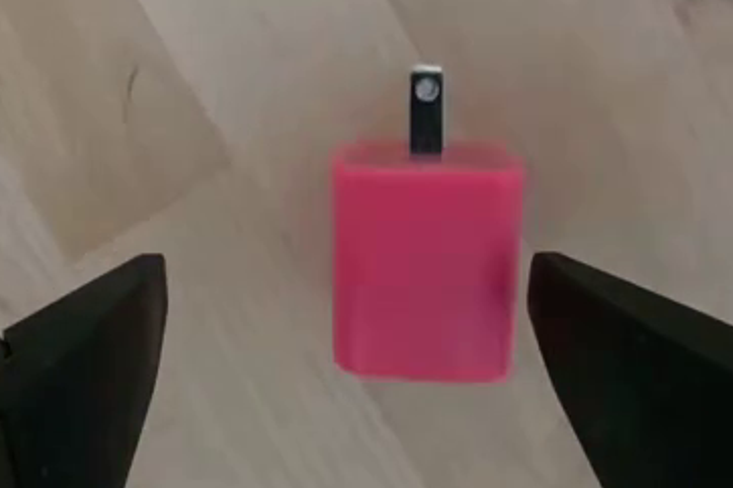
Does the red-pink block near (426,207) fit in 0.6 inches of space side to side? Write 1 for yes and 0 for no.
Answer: 0
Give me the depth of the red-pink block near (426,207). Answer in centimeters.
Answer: The depth is 10.8 centimeters.
